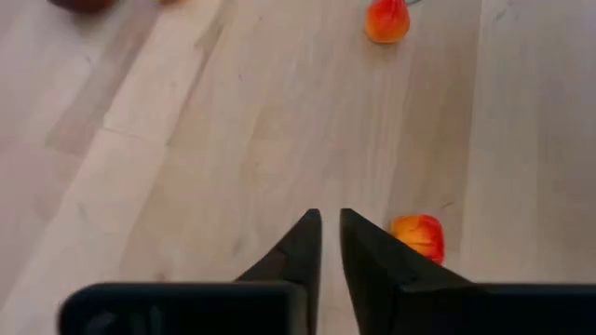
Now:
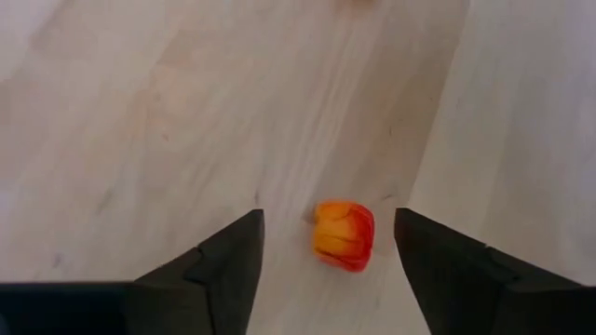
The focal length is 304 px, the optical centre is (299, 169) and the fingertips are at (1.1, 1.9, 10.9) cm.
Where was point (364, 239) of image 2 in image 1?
[437, 242]
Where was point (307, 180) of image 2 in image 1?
[379, 204]
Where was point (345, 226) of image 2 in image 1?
[419, 234]
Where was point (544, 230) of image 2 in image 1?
out of view
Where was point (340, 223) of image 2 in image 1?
[415, 233]
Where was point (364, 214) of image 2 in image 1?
[432, 222]
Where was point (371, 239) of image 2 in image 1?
[442, 241]
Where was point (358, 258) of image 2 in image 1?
[435, 257]
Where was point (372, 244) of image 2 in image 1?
[443, 244]
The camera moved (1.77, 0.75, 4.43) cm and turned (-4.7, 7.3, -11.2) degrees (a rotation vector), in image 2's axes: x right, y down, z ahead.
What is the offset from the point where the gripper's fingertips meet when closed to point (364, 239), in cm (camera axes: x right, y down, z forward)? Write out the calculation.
Same point in image 1: (437, 242)
Lens distortion: small
Without the rotation = (437, 242) rotated by (4.7, -7.3, 11.2) degrees = (378, 234)
Disparity in x = 378 - 364 = 14 px
Pixels from centre = 378 - 299 = 79 px
Depth = (focal length · move right - pixels from centre · move ahead) / disparity = (304 · 1.77 - 79 · 4.43) / 14 = (538.08 - 349.97) / 14 = 188.11 / 14 = 13.4 cm
Right of the camera = (x - centre x) · depth / focal length = (364 - 299) · 13.4 / 304 = 2.9 cm
Down from the camera = (y - centre y) · depth / focal length = (239 - 169) · 13.4 / 304 = 3.1 cm
Offset = (right, down, depth) - fingertips = (2.9, 3.1, 13.4) - (1.1, 1.9, 10.9) = (1.8, 1.2, 2.5) cm
Between the fingers? no
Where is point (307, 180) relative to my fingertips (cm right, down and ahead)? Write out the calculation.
Same point in image 1: (379, 204)
Lens distortion: small
Without the rotation = (379, 204) rotated by (4.7, -7.3, 11.2) degrees = (333, 189)
Disparity in x = 333 - 307 = 26 px
Pixels from centre = 333 - 299 = 34 px
Depth = (focal length · move right - pixels from centre · move ahead) / disparity = (304 · 1.77 - 34 · 4.43) / 26 = (538.08 - 150.62) / 26 = 387.46 / 26 = 14.9 cm
Right of the camera = (x - centre x) · depth / focal length = (307 - 299) · 14.9 / 304 = 0.4 cm
Down from the camera = (y - centre y) · depth / focal length = (180 - 169) · 14.9 / 304 = 0.5 cm
Offset = (right, down, depth) - fingertips = (0.4, 0.5, 14.9) - (1.1, 1.9, 10.9) = (-0.7, -1.4, 4.0) cm
Between the fingers? no
